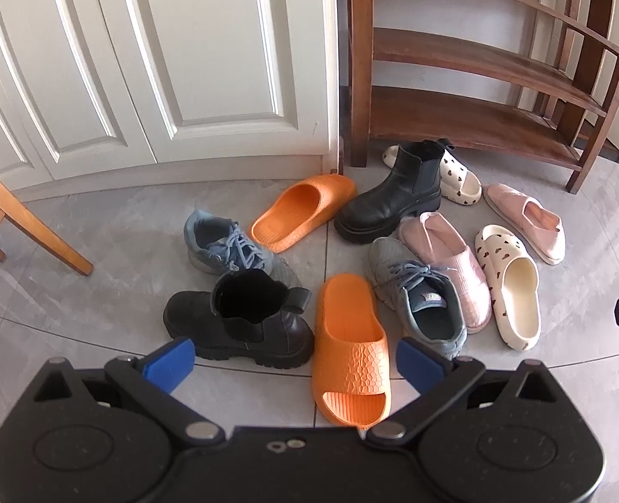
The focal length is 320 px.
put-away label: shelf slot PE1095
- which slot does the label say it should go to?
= it should go to shelf slot PE1095.
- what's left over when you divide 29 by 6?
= the remainder is 5.
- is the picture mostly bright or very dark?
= mostly bright
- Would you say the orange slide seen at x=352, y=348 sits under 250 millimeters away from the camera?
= nope
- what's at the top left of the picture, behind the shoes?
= white cabinet doors
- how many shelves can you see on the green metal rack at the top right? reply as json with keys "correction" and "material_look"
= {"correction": "the rack isn't green metal, it's brown", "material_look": "wood"}
